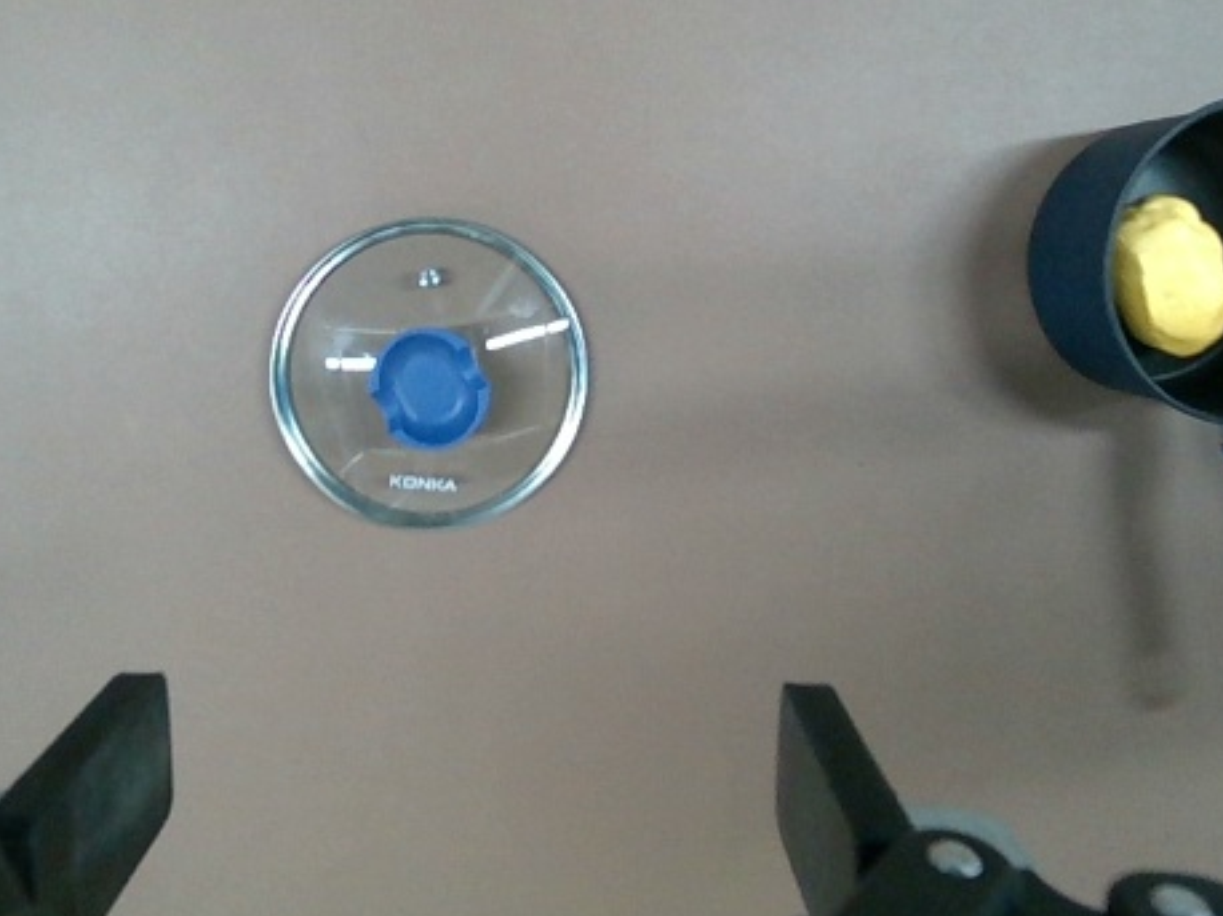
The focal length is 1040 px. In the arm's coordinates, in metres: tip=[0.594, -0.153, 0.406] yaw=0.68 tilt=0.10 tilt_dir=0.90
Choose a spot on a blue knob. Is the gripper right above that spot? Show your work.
Blue knob: at (431, 391)
Spot straight below the gripper: (457, 430)
Error right in the picture ≈ -0.012 m
Error up in the picture ≈ 0.020 m
Picture right, in the arm's axes = (cos(yaw), sin(yaw)) = (cos(0.68), sin(0.68)) = (0.778, 0.629)
Picture up, in the arm's axes = (-sin(yaw), cos(yaw)) = (-0.629, 0.778)
Move = error right × picture right + error up × picture up = -0.012 × (0.778, 0.629) + 0.020 × (-0.629, 0.778) = (-0.022, 0.008) m
New position = tip + move = (0.594, -0.153) + (-0.022, 0.008) = (0.572, -0.145) m
Length of the move = √((-0.022)² + 0.008²) = 0.023 m
Lined up (within 0.02 m)? 0.023 ≥ 0.02, so no
